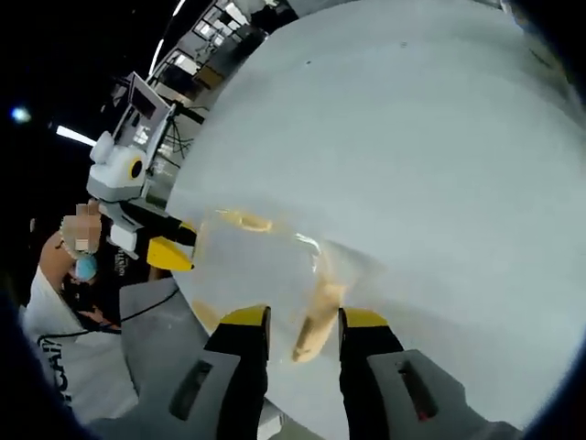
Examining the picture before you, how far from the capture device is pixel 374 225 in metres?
0.17

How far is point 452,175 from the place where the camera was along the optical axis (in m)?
0.14

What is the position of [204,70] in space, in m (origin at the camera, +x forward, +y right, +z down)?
(3.225, -2.381, -3.797)

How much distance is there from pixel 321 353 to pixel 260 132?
36.1 centimetres

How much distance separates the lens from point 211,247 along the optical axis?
32.5 centimetres

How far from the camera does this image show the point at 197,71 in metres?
3.25

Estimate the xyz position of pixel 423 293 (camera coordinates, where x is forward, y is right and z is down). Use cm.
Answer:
(13.3, 10.4, 6.0)

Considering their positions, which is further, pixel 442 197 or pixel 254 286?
pixel 254 286

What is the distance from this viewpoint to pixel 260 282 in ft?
0.78

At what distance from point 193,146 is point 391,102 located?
66.1cm

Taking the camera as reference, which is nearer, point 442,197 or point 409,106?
point 442,197

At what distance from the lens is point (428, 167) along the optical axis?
0.506 ft

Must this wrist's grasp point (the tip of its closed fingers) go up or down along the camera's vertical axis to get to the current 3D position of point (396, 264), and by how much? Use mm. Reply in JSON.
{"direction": "up", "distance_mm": 19}

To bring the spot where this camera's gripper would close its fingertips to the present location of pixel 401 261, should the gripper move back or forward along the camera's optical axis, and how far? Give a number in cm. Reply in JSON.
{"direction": "forward", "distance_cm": 2.5}

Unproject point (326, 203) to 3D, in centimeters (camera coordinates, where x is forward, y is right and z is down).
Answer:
(21.2, 2.8, -2.1)

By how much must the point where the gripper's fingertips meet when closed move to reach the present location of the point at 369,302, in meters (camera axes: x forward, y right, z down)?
(0.031, 0.051, 0.017)

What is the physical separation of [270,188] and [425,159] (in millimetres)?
203

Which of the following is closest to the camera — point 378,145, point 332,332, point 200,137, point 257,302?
point 332,332

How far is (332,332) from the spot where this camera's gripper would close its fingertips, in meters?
0.07

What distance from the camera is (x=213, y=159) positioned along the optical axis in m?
0.43

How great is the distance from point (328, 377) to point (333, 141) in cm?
27.5

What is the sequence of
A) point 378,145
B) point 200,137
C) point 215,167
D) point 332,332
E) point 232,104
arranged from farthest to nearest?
point 200,137 > point 232,104 > point 215,167 > point 378,145 > point 332,332

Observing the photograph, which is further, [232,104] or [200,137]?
[200,137]

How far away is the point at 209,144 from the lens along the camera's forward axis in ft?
1.59

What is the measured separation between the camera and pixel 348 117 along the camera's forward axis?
0.22 metres

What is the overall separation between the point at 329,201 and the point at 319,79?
0.25 meters

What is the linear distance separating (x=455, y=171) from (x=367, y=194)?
96 millimetres
